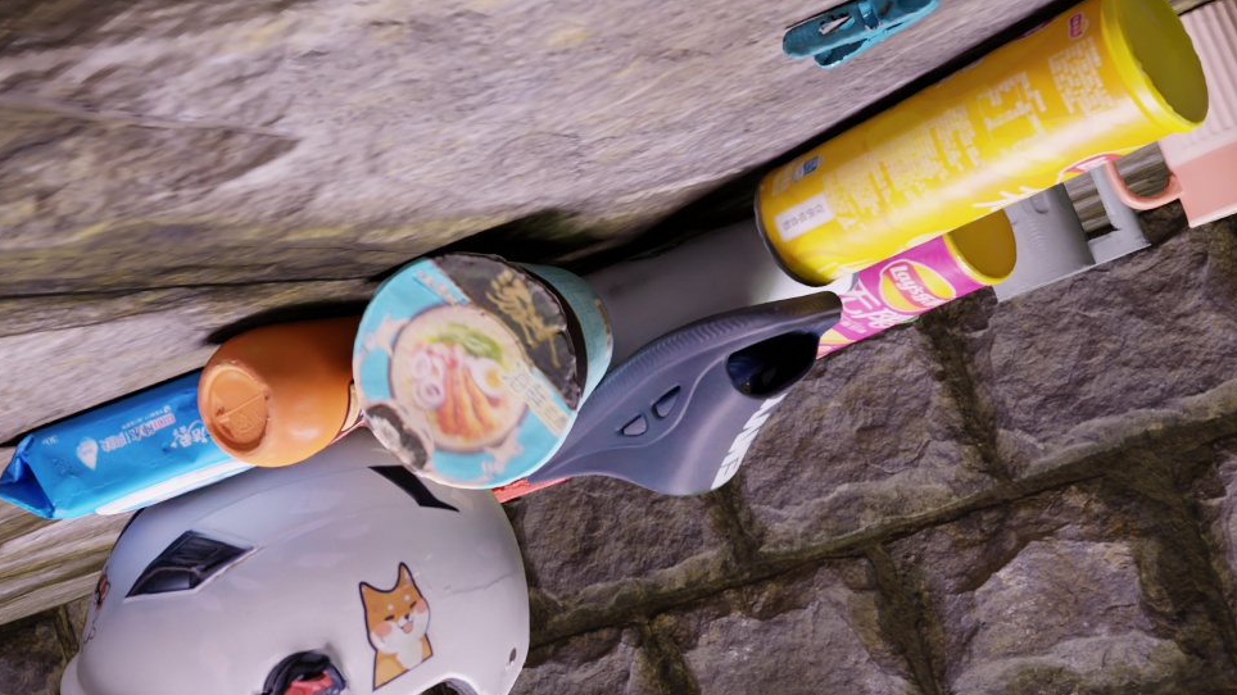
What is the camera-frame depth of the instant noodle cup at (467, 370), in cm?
59.3
